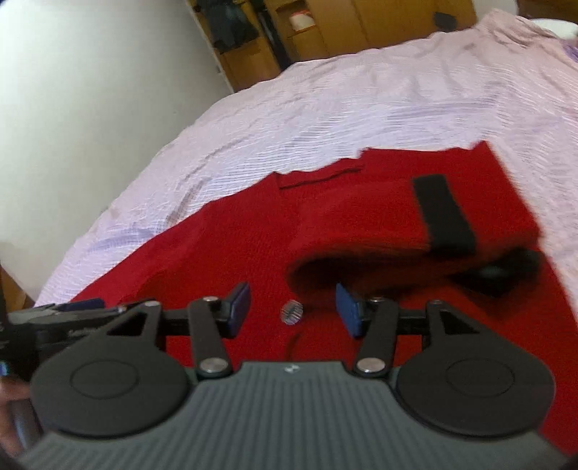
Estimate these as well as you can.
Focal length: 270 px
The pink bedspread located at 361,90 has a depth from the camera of 23.7in.
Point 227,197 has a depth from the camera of 16.1in.
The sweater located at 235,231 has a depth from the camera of 13.4in.
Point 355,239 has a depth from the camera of 6.9in.
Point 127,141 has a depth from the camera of 67.8in.
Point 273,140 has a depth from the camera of 21.2in.
